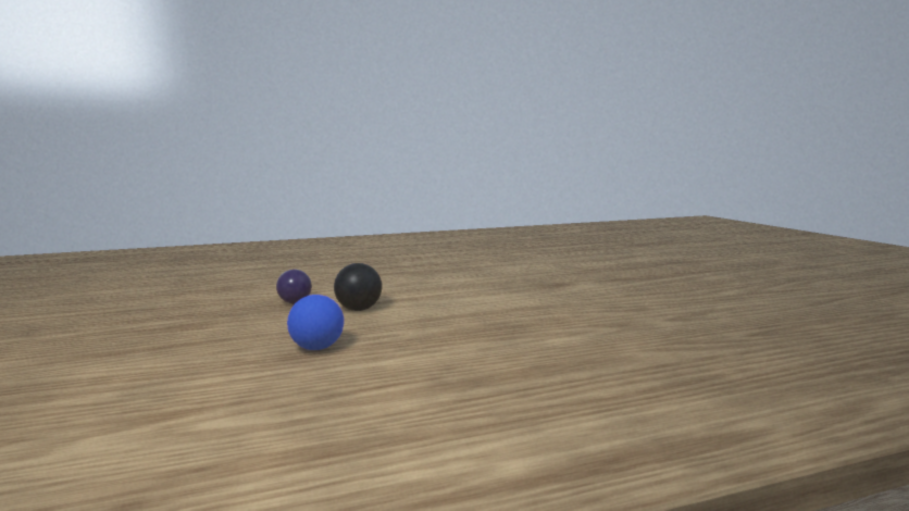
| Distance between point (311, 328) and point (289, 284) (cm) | 16.7 |
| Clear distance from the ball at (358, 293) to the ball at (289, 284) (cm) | 4.2 |
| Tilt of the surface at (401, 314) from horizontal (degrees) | 0 |
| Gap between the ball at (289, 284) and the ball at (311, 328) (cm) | 11.4 |
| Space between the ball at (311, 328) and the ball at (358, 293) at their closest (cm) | 6.3 |
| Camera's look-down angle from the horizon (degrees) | 12 |
